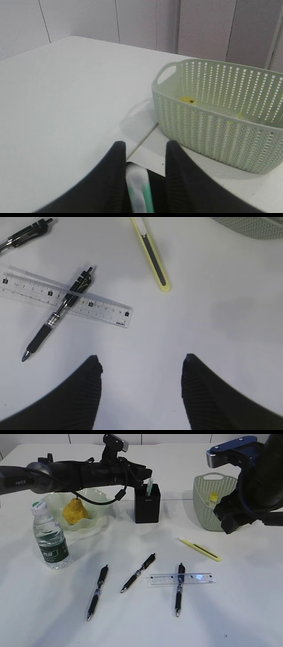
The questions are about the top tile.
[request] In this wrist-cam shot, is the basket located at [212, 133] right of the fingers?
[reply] yes
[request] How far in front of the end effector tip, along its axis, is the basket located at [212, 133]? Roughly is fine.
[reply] 15 centimeters forward.
